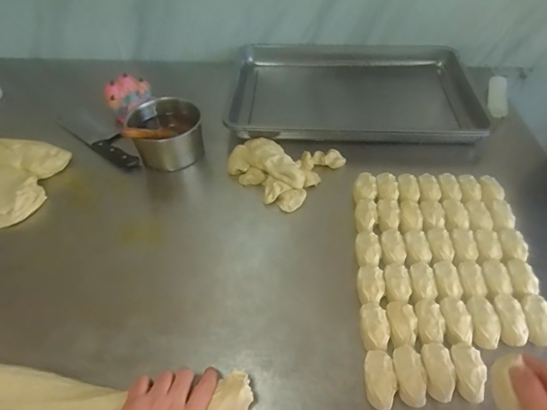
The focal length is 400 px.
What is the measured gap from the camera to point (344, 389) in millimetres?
556

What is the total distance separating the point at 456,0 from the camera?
1.016 m

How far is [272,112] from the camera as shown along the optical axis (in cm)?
131.0

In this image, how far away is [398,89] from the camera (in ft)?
4.312

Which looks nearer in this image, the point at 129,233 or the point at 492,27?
the point at 129,233

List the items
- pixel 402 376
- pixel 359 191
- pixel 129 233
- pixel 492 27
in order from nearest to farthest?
1. pixel 402 376
2. pixel 359 191
3. pixel 129 233
4. pixel 492 27

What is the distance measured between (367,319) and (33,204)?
2.324 ft

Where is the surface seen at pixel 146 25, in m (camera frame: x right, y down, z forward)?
(-0.372, -0.528, 1.203)

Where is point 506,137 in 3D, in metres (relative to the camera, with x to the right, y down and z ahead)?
(0.587, -0.171, 0.977)

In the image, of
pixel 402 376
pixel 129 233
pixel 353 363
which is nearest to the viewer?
pixel 402 376

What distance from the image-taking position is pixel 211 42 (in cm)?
122.9

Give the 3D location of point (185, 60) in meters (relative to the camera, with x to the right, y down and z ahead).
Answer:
(-0.275, -0.456, 1.279)

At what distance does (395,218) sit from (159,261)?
1.488ft

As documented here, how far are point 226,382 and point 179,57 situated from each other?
3.435 feet

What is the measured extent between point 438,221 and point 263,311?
35.0 centimetres

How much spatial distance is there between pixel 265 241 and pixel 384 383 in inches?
13.17

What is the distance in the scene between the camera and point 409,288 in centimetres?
61.0

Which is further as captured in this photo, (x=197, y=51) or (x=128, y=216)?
(x=197, y=51)

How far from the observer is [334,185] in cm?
85.5

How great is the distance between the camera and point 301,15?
1115mm

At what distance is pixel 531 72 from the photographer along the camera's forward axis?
1.174 m

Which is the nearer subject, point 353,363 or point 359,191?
point 353,363
